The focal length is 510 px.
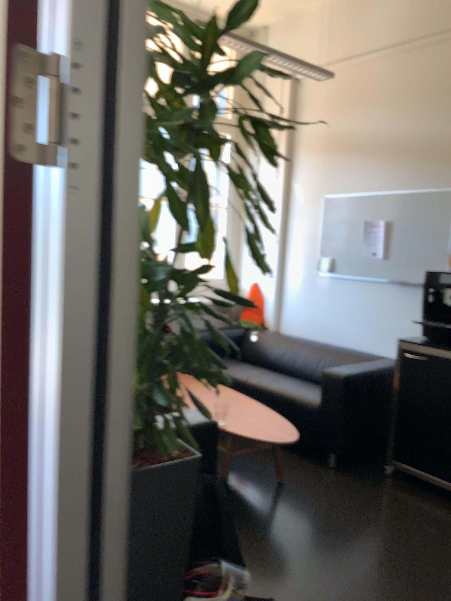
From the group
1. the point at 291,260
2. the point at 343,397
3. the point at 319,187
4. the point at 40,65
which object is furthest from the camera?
the point at 291,260

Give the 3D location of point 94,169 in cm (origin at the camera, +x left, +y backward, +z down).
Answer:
(15, -59, -15)

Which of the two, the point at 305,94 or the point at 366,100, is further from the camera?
the point at 305,94

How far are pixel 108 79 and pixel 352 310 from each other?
3853mm

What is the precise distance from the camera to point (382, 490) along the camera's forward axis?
3.09m

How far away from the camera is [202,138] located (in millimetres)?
1424

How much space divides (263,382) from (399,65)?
2.60 metres

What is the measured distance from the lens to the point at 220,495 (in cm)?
208

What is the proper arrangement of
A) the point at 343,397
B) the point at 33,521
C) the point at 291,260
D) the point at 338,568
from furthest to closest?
the point at 291,260 → the point at 343,397 → the point at 338,568 → the point at 33,521

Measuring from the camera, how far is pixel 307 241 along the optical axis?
182 inches

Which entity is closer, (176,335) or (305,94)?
(176,335)

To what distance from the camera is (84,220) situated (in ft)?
1.96

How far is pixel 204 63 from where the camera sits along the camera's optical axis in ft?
4.87

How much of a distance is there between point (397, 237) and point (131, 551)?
10.1 ft

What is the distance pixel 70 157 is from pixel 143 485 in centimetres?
121

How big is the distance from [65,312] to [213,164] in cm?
113

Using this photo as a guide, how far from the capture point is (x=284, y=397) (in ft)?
11.7

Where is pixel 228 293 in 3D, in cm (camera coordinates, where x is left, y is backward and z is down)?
(0, -158, -2)

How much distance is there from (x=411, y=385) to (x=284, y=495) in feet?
3.43

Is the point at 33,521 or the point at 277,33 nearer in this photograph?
the point at 33,521

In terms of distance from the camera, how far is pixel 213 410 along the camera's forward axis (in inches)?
114

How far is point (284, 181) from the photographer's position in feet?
15.5

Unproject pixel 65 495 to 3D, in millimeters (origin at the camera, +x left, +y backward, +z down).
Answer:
(196, -621, 240)
